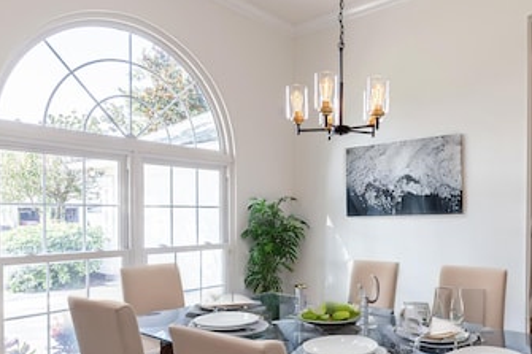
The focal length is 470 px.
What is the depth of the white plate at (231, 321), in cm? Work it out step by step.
Endpoints: (191, 322), (262, 321)
Physical span ~ 32.8 cm
Apparent span = sqrt((262 - 191)**2 + (322 - 321)**2) = 71 px
Depth = focal length * physical span / apparent span = 470 * 32.8 / 71 = 217.1 cm
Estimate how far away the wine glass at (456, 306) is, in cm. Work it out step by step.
Endpoints: (456, 287), (455, 324)
Physical span ~ 14.6 cm
Apparent span = sqrt((456 - 455)**2 + (324 - 287)**2) = 37 px
Depth = focal length * physical span / apparent span = 470 * 14.6 / 37 = 185.5 cm
